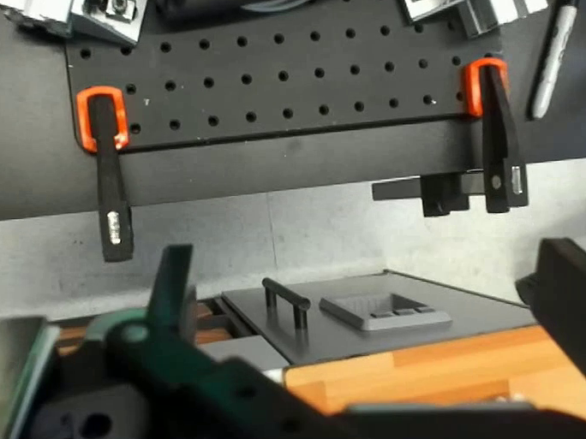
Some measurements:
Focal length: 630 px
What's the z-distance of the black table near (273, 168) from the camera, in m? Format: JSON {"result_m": 0.438}
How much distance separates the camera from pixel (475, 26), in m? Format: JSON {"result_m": 0.436}
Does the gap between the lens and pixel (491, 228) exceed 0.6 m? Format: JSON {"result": true}
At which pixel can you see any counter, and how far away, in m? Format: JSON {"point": [403, 369], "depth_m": 0.617}
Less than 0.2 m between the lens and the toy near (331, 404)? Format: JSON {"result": null}
